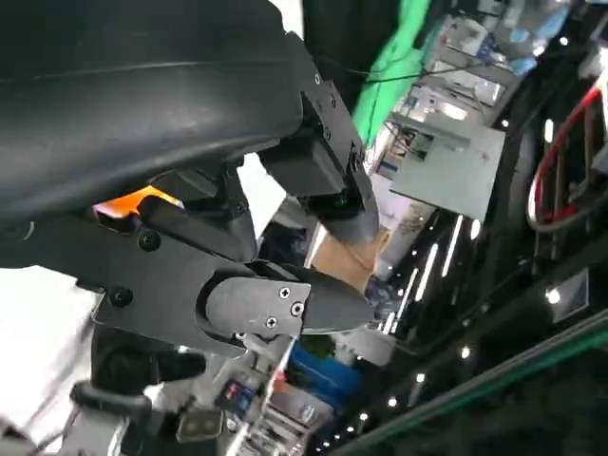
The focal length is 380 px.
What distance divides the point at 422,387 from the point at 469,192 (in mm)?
4248

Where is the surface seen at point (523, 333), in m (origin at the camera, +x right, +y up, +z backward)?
(2.085, -1.020, -3.602)

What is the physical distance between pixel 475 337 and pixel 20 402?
14.385 ft

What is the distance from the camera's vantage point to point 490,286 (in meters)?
4.265

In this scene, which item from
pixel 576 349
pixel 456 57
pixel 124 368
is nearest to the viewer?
pixel 124 368

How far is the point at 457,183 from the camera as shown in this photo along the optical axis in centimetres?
137.2

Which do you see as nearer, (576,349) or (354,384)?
(576,349)

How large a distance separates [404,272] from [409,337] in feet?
3.578

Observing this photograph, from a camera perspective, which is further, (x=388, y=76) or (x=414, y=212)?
(x=414, y=212)

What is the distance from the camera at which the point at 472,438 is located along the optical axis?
130.26 inches

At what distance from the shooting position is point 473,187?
53.30 inches

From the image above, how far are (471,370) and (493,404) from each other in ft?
2.875

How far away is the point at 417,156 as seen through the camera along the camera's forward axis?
1.468 m

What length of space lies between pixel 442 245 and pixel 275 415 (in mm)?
3691

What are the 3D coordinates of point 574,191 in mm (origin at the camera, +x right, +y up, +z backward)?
(2582, 372, -3605)

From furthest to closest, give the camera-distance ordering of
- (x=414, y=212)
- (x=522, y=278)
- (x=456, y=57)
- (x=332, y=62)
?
(x=414, y=212), (x=456, y=57), (x=522, y=278), (x=332, y=62)

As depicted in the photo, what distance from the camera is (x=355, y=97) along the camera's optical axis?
0.862m

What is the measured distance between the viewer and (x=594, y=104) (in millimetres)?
3806

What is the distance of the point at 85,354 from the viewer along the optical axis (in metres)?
0.390

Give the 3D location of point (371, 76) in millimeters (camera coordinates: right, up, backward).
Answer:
(137, 335, -812)

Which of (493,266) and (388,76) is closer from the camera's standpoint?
(388,76)

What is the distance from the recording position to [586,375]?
2.499 m

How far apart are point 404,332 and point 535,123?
11.769 ft
